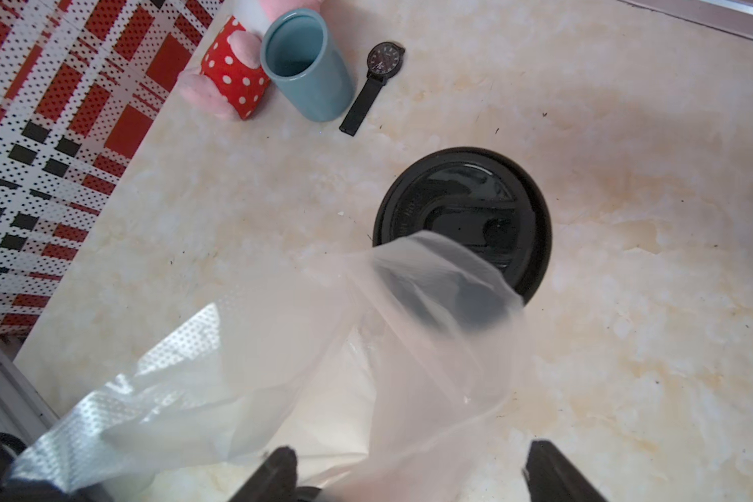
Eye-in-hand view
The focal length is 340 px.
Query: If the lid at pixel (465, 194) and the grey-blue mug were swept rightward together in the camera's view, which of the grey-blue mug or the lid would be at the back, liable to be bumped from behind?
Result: the grey-blue mug
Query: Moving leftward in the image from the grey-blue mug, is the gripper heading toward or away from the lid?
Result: away from
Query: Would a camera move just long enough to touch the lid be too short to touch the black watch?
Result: yes
